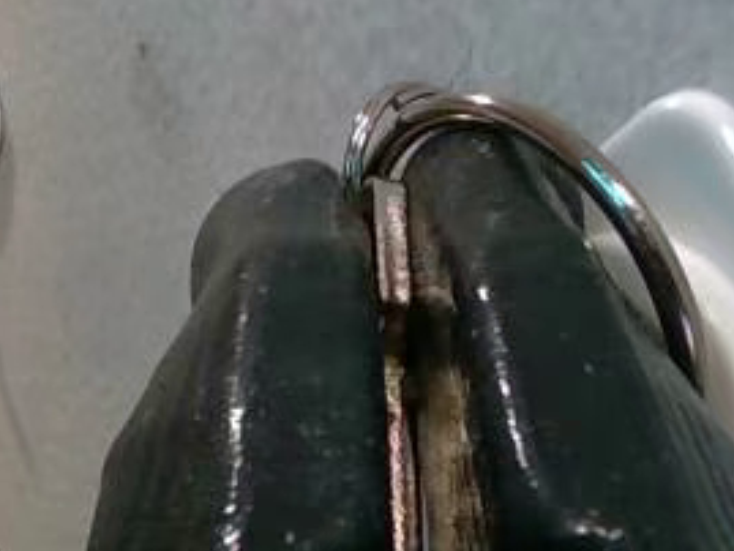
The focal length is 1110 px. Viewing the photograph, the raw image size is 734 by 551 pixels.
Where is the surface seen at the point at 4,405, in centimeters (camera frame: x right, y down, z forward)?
(-9.0, 3.2, 27.5)

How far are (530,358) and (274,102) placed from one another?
0.291ft

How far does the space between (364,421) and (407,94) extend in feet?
0.198

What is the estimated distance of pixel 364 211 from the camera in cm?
9.7

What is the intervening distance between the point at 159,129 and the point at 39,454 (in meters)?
0.103

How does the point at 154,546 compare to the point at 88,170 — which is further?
the point at 88,170

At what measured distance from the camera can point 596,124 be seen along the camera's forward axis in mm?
103

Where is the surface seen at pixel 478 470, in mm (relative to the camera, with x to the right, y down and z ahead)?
(6, 11, 66)

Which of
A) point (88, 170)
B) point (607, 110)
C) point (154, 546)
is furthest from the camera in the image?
point (88, 170)

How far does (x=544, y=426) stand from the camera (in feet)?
0.218

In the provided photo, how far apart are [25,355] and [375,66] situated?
0.157 metres

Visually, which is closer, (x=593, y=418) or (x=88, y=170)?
(x=593, y=418)

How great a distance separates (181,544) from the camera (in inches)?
2.31

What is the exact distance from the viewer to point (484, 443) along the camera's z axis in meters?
0.066

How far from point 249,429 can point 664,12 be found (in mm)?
57

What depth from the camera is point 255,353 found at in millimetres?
66

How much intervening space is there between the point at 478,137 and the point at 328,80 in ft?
0.131

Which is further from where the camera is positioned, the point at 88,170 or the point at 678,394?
the point at 88,170

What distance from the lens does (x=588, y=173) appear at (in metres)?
0.096

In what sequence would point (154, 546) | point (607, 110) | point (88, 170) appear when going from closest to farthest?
point (154, 546) → point (607, 110) → point (88, 170)

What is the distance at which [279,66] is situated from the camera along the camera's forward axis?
149 millimetres

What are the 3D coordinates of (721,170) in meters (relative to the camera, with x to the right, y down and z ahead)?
(0.029, -0.009, 0.090)

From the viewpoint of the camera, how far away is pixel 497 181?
0.095m
